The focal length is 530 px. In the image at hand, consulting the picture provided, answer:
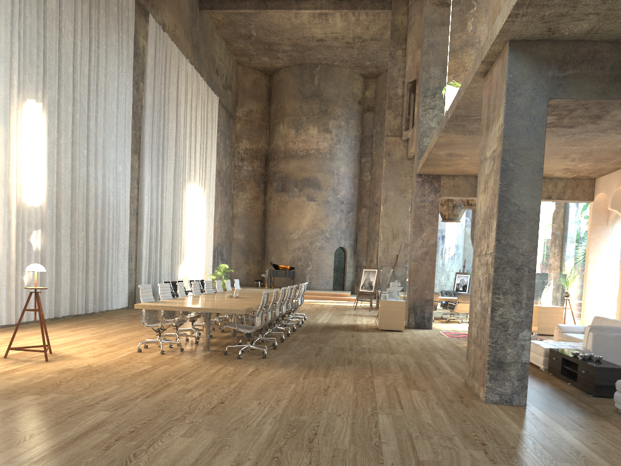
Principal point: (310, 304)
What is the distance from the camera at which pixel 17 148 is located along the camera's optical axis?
9.95 metres

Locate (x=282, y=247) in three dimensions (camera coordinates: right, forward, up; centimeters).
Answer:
(-142, 2745, 295)

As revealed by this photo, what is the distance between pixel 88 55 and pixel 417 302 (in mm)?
9823

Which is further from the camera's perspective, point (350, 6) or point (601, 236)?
point (350, 6)

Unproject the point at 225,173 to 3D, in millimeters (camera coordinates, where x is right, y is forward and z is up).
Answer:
(-4102, 25660, 6346)

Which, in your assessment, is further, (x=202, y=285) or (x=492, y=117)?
(x=202, y=285)

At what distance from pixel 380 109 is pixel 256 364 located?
23.2 metres

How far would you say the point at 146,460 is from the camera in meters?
3.69

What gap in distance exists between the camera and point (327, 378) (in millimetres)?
6792

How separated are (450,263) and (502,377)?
22.0 meters

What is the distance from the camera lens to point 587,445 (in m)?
4.49

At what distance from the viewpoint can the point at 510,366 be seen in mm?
5776

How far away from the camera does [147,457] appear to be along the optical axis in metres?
3.75

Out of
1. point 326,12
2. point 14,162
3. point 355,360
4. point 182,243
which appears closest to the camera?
point 355,360

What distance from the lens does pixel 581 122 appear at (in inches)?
251

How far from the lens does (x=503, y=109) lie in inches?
222

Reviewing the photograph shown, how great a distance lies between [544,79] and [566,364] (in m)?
3.84

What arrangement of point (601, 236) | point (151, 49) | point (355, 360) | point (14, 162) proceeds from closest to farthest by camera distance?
1. point (355, 360)
2. point (14, 162)
3. point (601, 236)
4. point (151, 49)

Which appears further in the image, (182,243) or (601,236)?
(182,243)

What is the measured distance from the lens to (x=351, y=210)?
91.3 ft

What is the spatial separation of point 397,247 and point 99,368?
15.0 meters

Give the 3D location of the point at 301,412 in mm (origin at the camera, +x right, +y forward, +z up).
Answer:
(-84, 5120, -1029)

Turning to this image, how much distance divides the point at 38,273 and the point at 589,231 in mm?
12608
